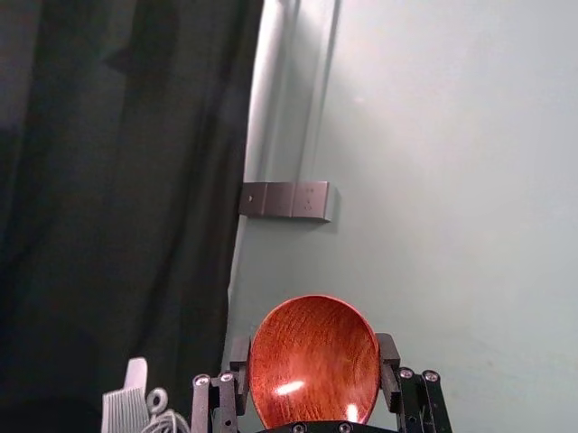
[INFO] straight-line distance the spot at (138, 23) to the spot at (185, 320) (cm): 71.0
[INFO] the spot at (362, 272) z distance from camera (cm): 75.3
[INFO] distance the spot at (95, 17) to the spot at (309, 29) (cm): 51.1
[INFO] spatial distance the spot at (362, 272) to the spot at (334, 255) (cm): 7.6
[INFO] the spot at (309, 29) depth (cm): 94.4
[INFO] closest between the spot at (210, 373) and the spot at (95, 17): spot at (95, 17)
